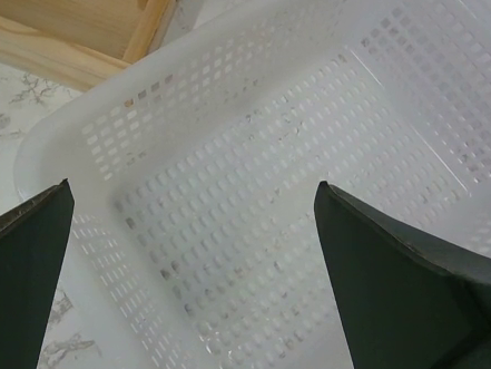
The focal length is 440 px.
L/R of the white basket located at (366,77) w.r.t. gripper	Right
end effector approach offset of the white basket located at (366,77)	0.228 metres
